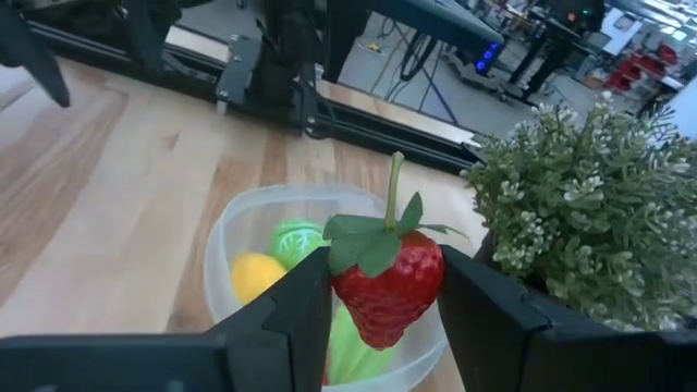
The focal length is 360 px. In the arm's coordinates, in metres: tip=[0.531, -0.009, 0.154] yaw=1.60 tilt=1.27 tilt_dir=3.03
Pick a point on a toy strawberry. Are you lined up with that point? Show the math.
Toy strawberry: pixel (386, 259)
Where the gripper would land if it went straight down: (384, 258)
Error right in the image ≈ -0.008 m
Error up in the image ≈ -0.014 m
Image right, in the arm's axes = (cos(yaw), sin(yaw)) = (cos(1.60), sin(1.60)) = (-0.029, 1.000)
Image up, in the arm's axes = (-sin(yaw), cos(yaw)) = (-1.000, -0.029)
Move = error right × image right + error up × image up = -0.008 × (-0.029, 1.000) + (-0.014) × (-1.000, -0.029) = (0.014, -0.008) m
Goal = tip + move = (0.531, -0.009) + (0.014, -0.008) = (0.545, -0.017) m
Length of the move = √(0.014² + (-0.008)²) = 0.016 m
Lined up (within 0.02 m)? 0.016 < 0.02, so yes
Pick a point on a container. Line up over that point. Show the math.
Container: pixel (265, 206)
Where the gripper would land if it went straight down: (384, 258)
Error right in the image ≈ -0.030 m
Error up in the image ≈ 0.141 m
Image right, in the arm's axes = (cos(yaw), sin(yaw)) = (cos(1.60), sin(1.60)) = (-0.029, 1.000)
Image up, in the arm's axes = (-sin(yaw), cos(yaw)) = (-1.000, -0.029)
Move = error right × image right + error up × image up = -0.030 × (-0.029, 1.000) + 0.141 × (-1.000, -0.029) = (-0.140, -0.034) m
Goal = tip + move = (0.531, -0.009) + (-0.140, -0.034) = (0.391, -0.043) m
Length of the move = √((-0.140)² + (-0.034)²) = 0.144 m
Lined up before moving (within 0.02 m)? 0.144 ≥ 0.02, so no
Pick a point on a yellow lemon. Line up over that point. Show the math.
Yellow lemon: pixel (257, 271)
Where the gripper would land if it went straight down: (384, 258)
Error right in the image ≈ -0.023 m
Error up in the image ≈ 0.075 m (as if seen from straight overhead; perspective puts the point's pixel below the landing spot)
Image right, in the arm's axes = (cos(yaw), sin(yaw)) = (cos(1.60), sin(1.60)) = (-0.029, 1.000)
Image up, in the arm's axes = (-sin(yaw), cos(yaw)) = (-1.000, -0.029)
Move = error right × image right + error up × image up = -0.023 × (-0.029, 1.000) + 0.075 × (-1.000, -0.029) = (-0.074, -0.025) m
Goal = tip + move = (0.531, -0.009) + (-0.074, -0.025) = (0.457, -0.034) m
Length of the move = √((-0.074)² + (-0.025)²) = 0.078 m
Lined up before moving (within 0.02 m)? 0.078 ≥ 0.02, so no
